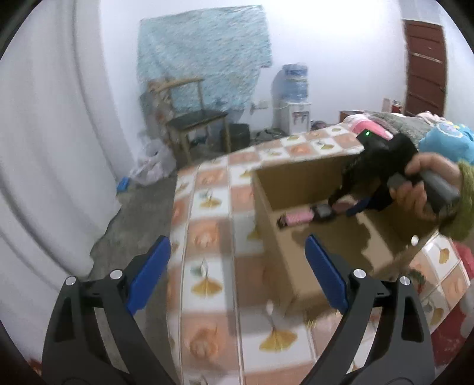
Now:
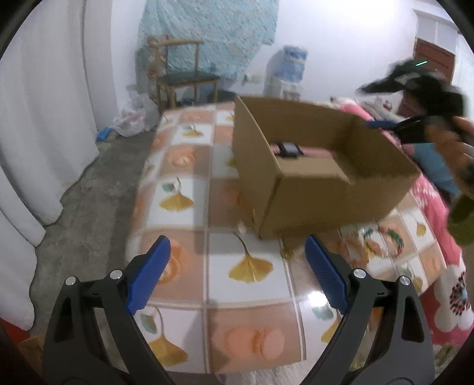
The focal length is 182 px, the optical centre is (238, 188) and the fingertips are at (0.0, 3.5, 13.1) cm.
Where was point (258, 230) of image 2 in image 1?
[285, 311]
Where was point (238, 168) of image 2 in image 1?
[260, 243]
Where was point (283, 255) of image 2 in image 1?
[307, 325]
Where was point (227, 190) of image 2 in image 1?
[252, 268]
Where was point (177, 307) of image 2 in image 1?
[219, 376]
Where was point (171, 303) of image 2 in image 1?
[214, 374]
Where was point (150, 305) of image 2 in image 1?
[197, 376]
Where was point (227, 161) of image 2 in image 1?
[249, 234]
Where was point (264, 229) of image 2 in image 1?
[289, 311]
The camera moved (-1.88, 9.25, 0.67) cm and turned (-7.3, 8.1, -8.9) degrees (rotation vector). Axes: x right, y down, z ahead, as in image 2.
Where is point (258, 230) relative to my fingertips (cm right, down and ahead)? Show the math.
Same point in image 1: (285, 311)
Lens distortion: too large to triangulate
Depth by eye ≈ 21.0 cm
Right of the camera = (x - centre x) * depth / focal length = (258 - 238) * 21.0 / 182 = 2.3 cm
Down from the camera = (y - centre y) * depth / focal length = (230 - 188) * 21.0 / 182 = 4.8 cm
From the fingertips = (right, down, depth) - fingertips = (2.3, 4.8, 21.0) - (0.0, 3.5, 13.1) = (2.3, 1.3, 7.9) cm
If I closed now, would that point be between the fingertips? no
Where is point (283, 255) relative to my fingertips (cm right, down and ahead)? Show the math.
Same point in image 1: (307, 325)
Lens distortion: too large to triangulate
Depth by eye ≈ 21.6 cm
Right of the camera ≈ 5.8 cm
Down from the camera ≈ 8.5 cm
From the fingertips = (right, down, depth) - fingertips = (5.8, 8.5, 21.6) - (0.0, 3.5, 13.1) = (5.8, 5.0, 8.5) cm
If I closed now, would that point be between the fingertips? no
